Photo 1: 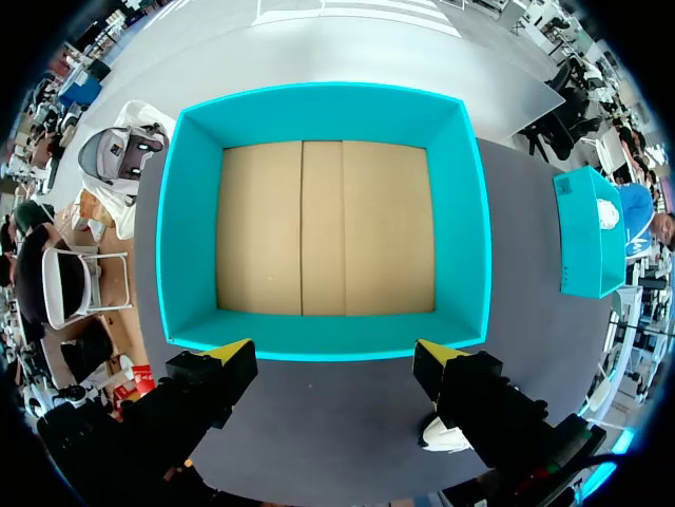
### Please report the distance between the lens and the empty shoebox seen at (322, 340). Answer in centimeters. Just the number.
23.2

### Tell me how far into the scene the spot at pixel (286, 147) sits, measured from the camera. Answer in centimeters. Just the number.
32.8

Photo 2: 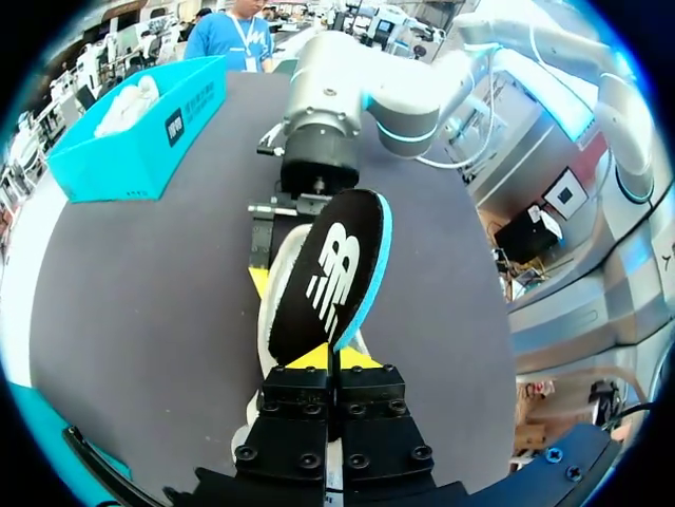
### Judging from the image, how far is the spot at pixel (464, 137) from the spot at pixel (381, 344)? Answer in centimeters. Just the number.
307.6

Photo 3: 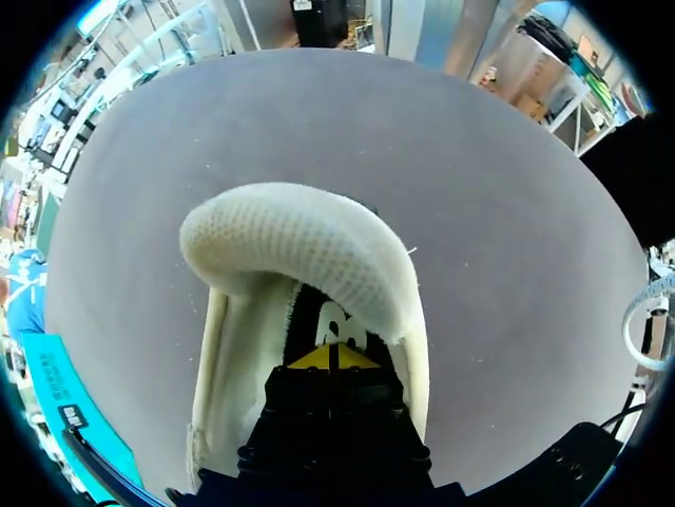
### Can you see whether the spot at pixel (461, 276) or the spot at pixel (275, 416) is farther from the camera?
spot at pixel (461, 276)

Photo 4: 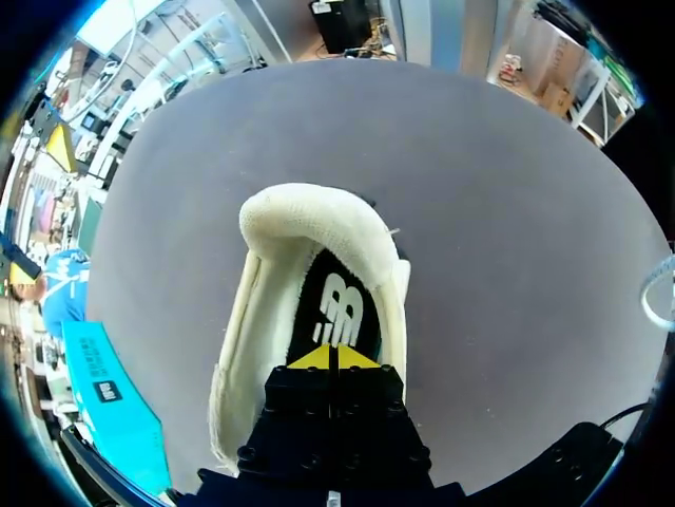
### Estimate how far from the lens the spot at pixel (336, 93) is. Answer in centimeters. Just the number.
21.4

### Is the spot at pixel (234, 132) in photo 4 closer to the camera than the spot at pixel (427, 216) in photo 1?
yes

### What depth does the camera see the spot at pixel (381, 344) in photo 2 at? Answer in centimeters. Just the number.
26.0

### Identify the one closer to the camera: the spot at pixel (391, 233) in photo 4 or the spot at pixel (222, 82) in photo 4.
spot at pixel (391, 233) in photo 4

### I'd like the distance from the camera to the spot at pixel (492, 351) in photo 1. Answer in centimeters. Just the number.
34.2

